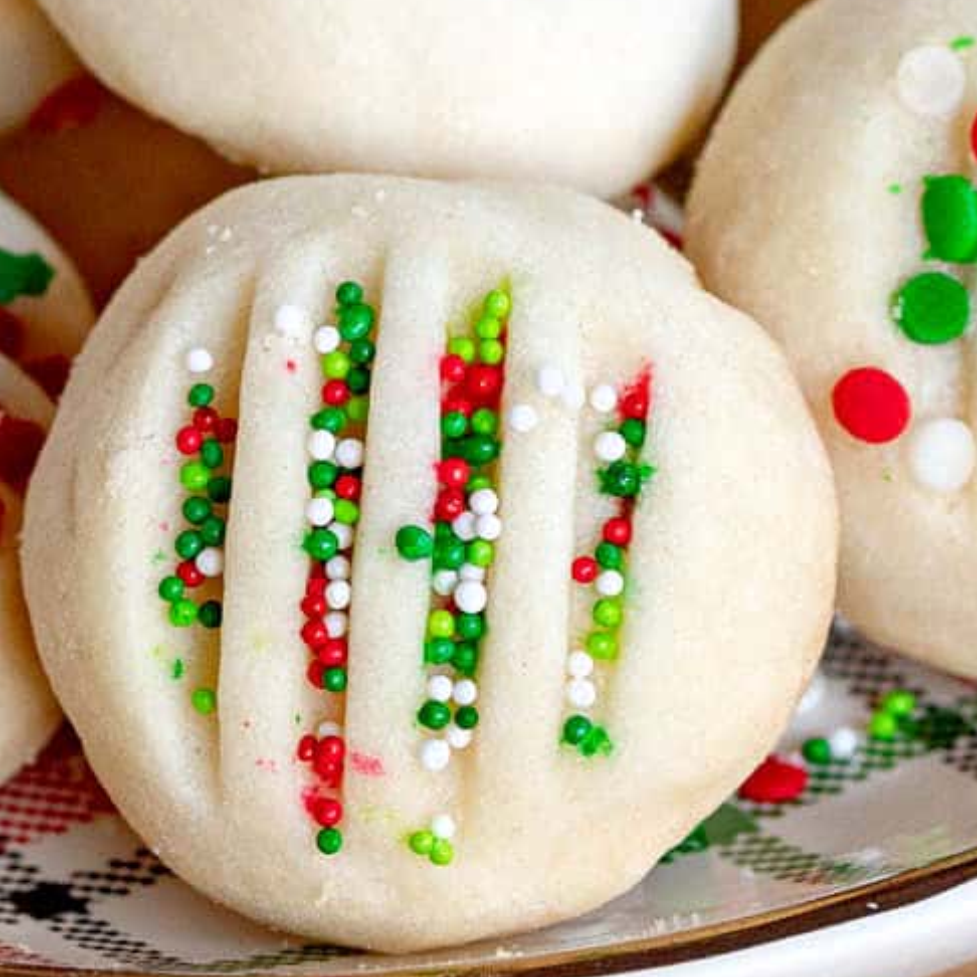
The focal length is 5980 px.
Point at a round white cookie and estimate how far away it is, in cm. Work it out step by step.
Location: (427, 557)
Edges: (29, 571), (833, 537)
Apparent size = sqrt((833 - 29)**2 + (571 - 537)**2) = 805 px
Real size ~ 4.5 cm
Distance from the camera = focal length * real size / apparent size = 5980 * 4.5 / 805 = 33.4 cm
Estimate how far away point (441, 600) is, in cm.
33.4
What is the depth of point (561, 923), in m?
0.339
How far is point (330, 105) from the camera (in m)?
0.356
